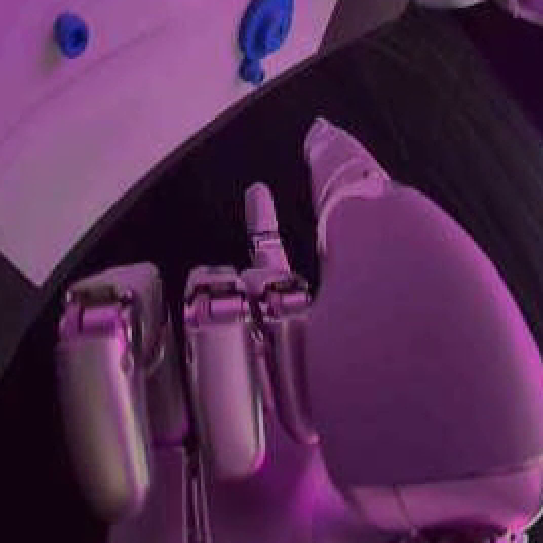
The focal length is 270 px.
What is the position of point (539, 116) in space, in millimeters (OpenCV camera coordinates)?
(2306, -1088, 1427)

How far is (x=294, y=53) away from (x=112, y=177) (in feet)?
0.79

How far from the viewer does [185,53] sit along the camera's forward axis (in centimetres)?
16.8

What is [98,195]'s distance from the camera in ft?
0.61

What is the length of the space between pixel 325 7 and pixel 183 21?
0.21m

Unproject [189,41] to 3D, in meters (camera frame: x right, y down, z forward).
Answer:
(-0.064, -0.125, 0.163)

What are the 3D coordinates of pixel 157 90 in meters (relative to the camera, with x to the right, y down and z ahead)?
(-0.086, -0.099, 0.171)

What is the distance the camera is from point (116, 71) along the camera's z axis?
0.13m

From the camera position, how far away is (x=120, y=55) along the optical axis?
12.6 centimetres

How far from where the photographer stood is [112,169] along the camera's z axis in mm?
185

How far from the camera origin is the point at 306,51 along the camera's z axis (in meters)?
0.32

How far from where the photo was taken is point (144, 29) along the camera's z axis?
0.405ft

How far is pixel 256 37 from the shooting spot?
0.20 m

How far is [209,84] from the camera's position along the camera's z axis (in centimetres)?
21.7
